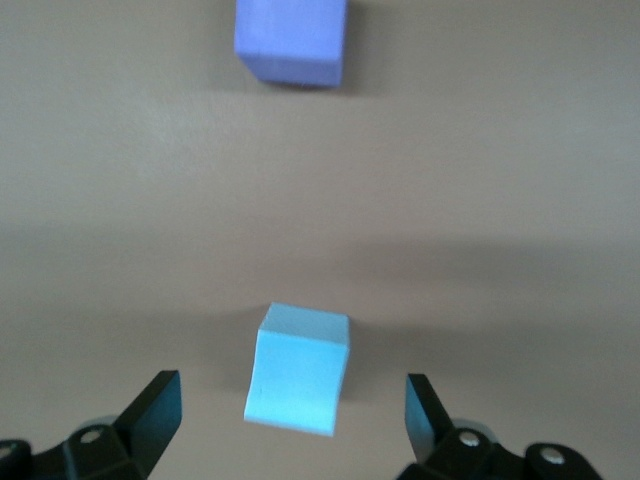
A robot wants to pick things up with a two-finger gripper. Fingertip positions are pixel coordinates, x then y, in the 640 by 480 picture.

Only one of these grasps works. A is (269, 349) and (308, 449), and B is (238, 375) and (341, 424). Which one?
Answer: B

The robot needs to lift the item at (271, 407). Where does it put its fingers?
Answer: [[245, 352], [355, 372]]

